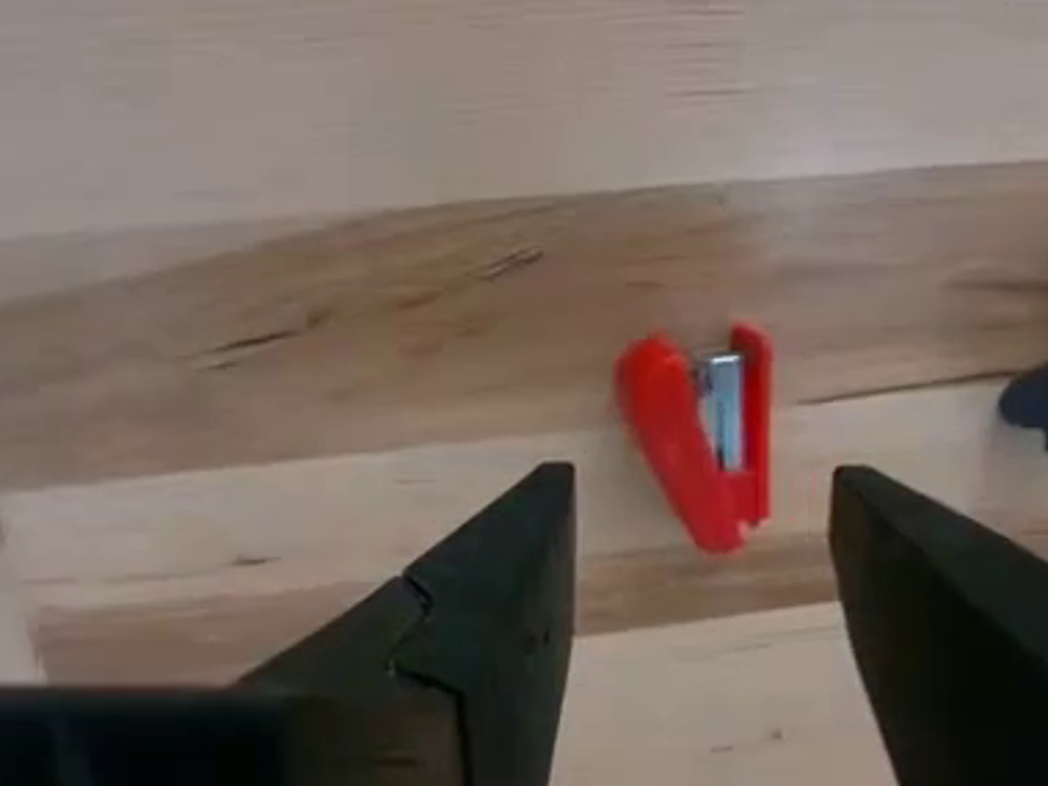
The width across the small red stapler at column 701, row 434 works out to 2.7 centimeters.
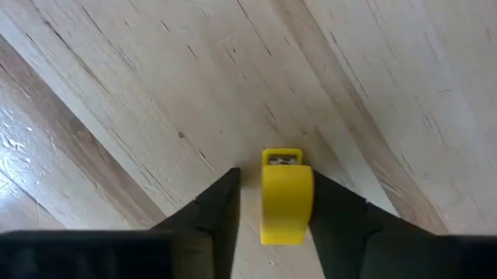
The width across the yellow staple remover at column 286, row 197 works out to 1.8 centimeters.
